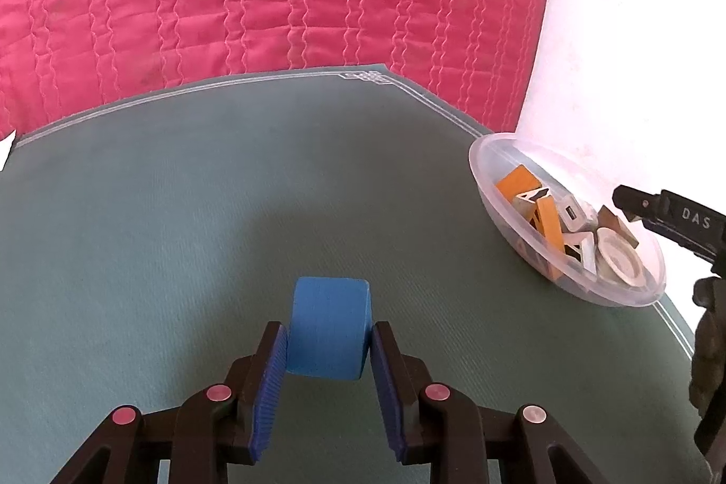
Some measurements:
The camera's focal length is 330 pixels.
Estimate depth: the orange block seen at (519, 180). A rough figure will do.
25 cm
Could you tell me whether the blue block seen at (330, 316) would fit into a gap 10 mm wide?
no
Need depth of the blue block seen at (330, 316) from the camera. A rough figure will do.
12 cm
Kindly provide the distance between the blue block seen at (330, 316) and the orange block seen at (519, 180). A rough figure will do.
23 cm
